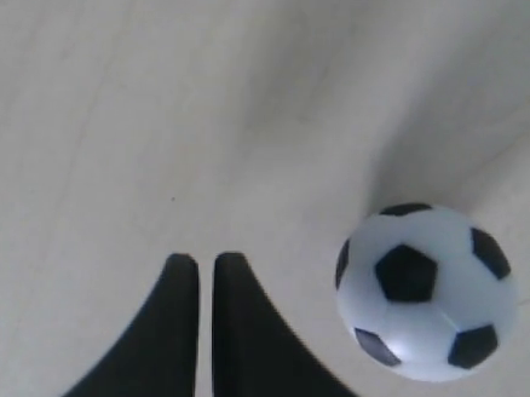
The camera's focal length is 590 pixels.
| depth reading for the soccer ball (cm) | 11.1 |
| claw alignment to the soccer ball (cm) | 3.9 to the right; 0.7 up |
